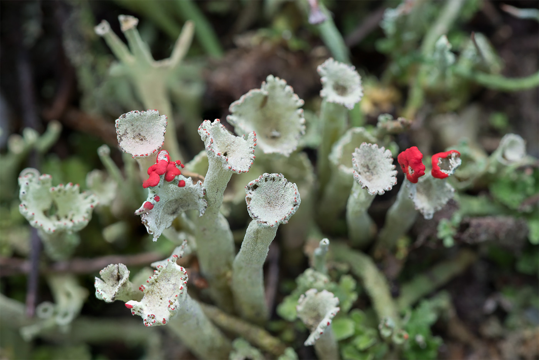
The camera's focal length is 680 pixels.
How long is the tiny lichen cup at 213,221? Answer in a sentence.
Lengthwise, the tiny lichen cup at 213,221 comes in at around 0.8 inches.

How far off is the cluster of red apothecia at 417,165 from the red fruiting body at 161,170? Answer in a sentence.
The real-world distance between the red fruiting body at 161,170 and the cluster of red apothecia at 417,165 is approximately 1.0 inches.

